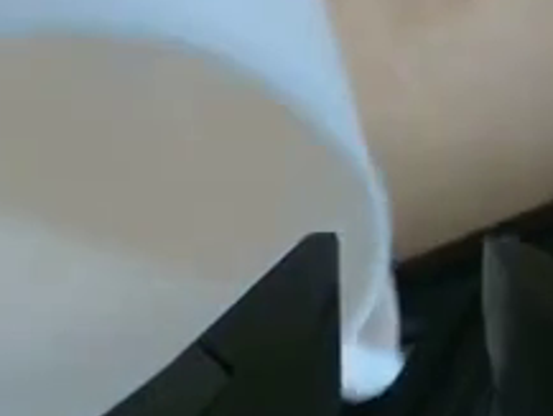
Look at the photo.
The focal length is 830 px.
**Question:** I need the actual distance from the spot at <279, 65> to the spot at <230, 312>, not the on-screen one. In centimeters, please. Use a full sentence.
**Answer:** The distance of the spot at <279, 65> from the spot at <230, 312> is about 3.1 centimeters.

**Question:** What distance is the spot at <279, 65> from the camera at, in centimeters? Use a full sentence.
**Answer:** In this image, the depth of the spot at <279, 65> is roughly 9.7 centimeters.

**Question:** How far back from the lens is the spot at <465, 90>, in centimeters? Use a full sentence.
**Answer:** The spot at <465, 90> is at a depth of 21.5 centimeters.

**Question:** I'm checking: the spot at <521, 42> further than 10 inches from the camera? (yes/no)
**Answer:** no

